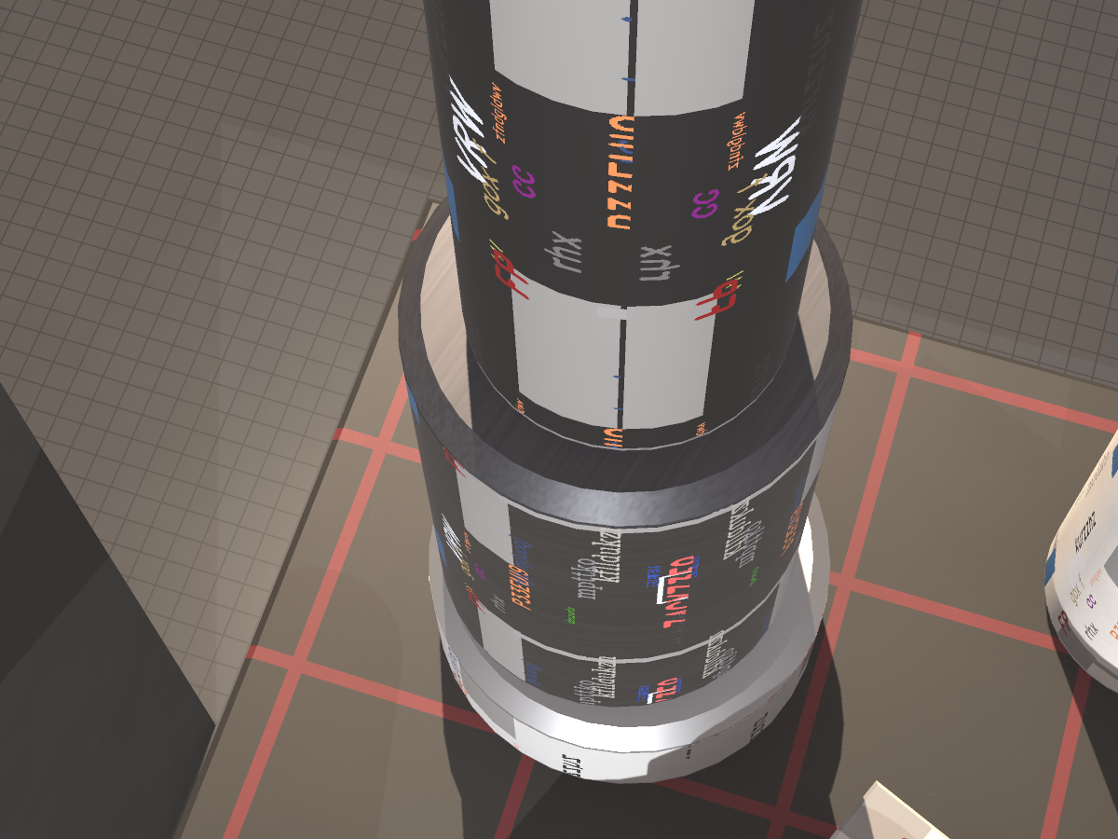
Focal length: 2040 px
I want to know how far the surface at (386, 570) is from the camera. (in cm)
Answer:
about 46.3 cm
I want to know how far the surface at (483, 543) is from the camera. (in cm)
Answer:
about 34.8 cm
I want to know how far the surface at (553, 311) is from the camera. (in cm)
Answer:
about 27.5 cm
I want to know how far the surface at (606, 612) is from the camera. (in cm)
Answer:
about 35.4 cm
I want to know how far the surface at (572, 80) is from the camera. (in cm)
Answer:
about 22.1 cm
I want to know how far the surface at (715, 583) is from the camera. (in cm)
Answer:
about 35.1 cm
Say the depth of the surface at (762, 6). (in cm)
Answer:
about 21.1 cm
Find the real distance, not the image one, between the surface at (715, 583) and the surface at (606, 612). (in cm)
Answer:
about 2.0 cm
